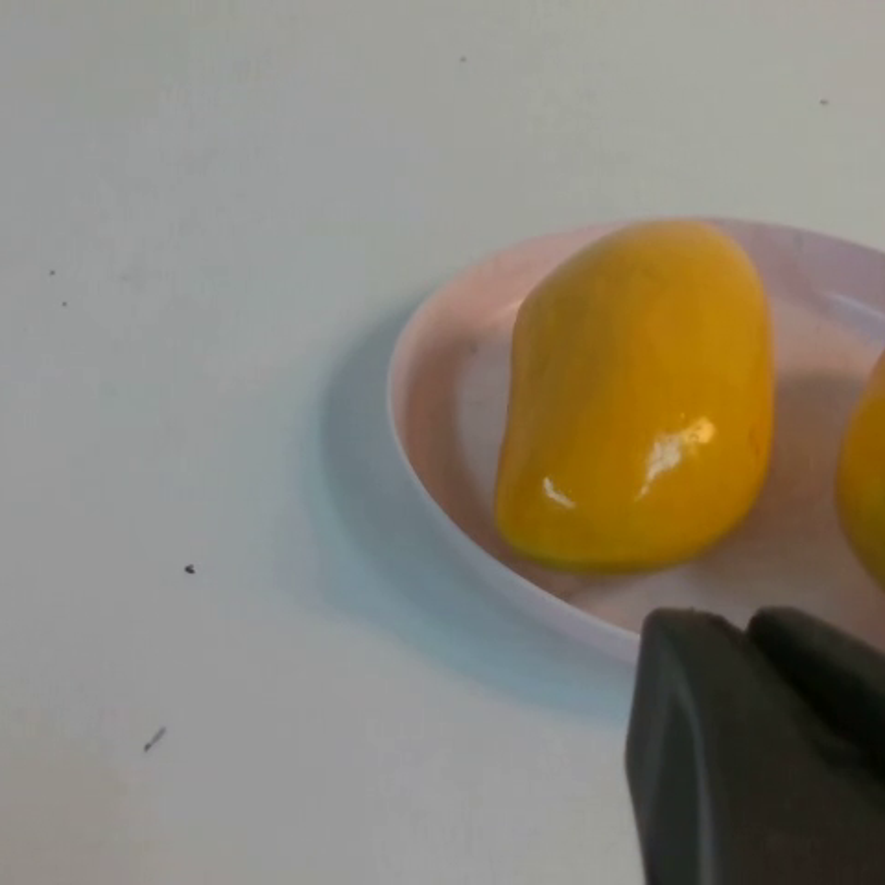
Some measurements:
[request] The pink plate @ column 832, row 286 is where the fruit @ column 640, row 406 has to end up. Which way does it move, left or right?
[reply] Right
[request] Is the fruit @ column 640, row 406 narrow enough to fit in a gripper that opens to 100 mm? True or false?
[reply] True
